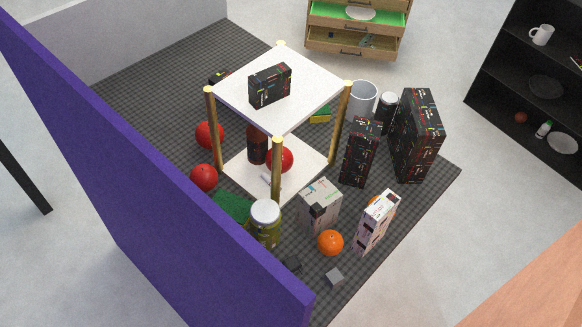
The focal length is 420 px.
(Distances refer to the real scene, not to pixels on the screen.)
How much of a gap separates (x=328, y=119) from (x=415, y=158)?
30.8 centimetres

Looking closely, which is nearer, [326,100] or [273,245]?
[326,100]

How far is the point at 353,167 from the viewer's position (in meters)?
1.05

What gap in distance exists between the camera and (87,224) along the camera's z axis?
1.97m

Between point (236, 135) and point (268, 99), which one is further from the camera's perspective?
point (236, 135)

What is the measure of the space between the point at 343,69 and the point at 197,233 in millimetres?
2255

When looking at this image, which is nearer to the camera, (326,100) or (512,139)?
(326,100)

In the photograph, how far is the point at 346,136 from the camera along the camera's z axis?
1.23 m

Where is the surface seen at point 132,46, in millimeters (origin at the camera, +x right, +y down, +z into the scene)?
(-503, -373, 1330)

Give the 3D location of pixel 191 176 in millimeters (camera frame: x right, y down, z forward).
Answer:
(-247, 33, 1041)

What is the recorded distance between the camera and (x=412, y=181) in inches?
44.14

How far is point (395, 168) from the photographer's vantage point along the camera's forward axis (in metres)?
1.14

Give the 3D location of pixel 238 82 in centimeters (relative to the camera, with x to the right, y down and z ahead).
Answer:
(-11.5, -17.7, 90.9)

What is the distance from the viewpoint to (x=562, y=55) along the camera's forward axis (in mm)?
2075

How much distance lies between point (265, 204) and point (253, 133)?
0.21 m

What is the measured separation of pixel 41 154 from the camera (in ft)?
7.23

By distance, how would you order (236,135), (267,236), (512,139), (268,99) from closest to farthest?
(268,99)
(267,236)
(236,135)
(512,139)

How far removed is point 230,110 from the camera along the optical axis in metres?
1.26

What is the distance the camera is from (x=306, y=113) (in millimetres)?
862

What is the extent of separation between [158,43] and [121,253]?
99.8 centimetres

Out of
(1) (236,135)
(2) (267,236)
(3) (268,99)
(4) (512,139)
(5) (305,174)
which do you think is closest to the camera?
(3) (268,99)

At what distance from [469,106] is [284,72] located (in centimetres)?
210.4

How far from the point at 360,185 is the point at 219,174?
0.38m
